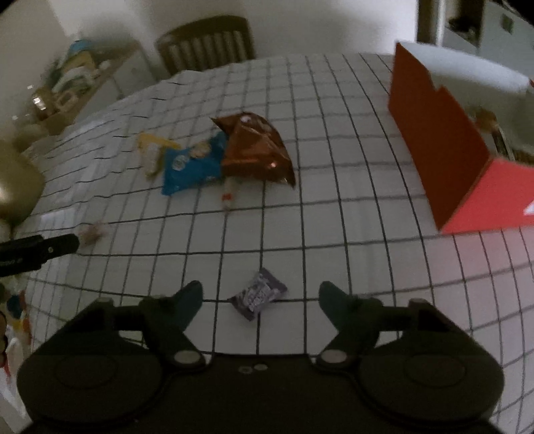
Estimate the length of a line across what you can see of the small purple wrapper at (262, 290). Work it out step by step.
Real size: about 4.3 cm
Edge pixels: (239, 313), (275, 278)
Apparent size = sqrt((275 - 239)^2 + (313 - 278)^2) = 50 px
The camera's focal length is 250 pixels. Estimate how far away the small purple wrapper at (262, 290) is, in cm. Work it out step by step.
Distance = focal length * real size / apparent size = 250 * 4.3 / 50 = 21.5 cm
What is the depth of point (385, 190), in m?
0.229
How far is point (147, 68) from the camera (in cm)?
88.6
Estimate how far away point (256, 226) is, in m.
0.239
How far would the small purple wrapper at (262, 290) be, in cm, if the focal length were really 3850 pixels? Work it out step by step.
Distance = focal length * real size / apparent size = 3850 * 4.3 / 50 = 331.1 cm
